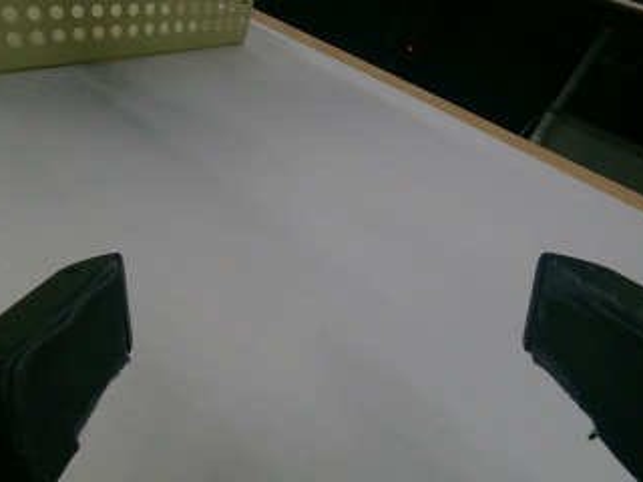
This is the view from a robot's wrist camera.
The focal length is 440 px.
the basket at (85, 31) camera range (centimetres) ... 31
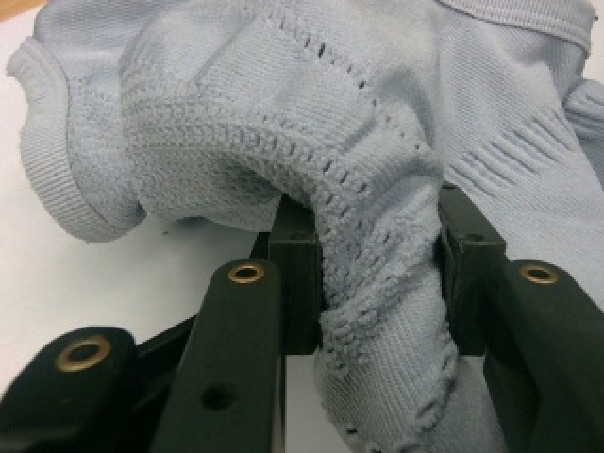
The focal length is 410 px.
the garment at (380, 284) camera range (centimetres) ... 8
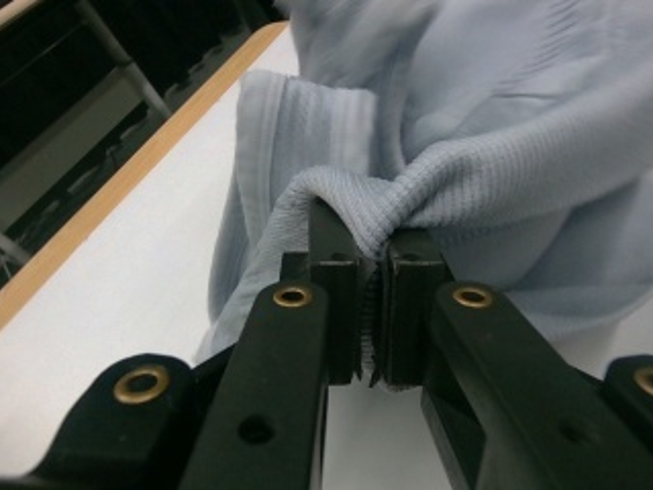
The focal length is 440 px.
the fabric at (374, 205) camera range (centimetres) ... 10
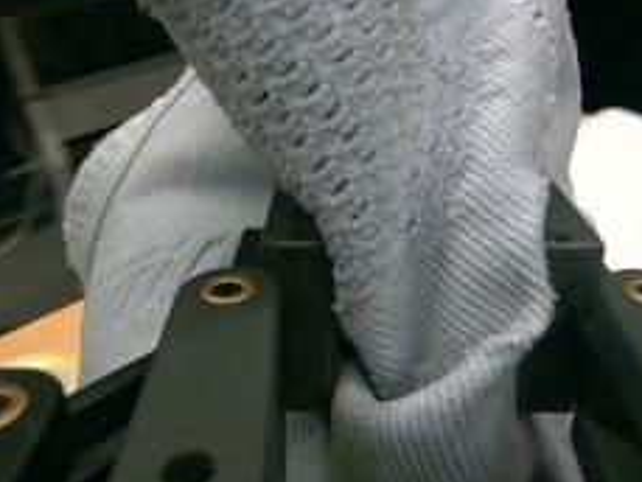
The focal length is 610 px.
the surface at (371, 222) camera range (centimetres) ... 9
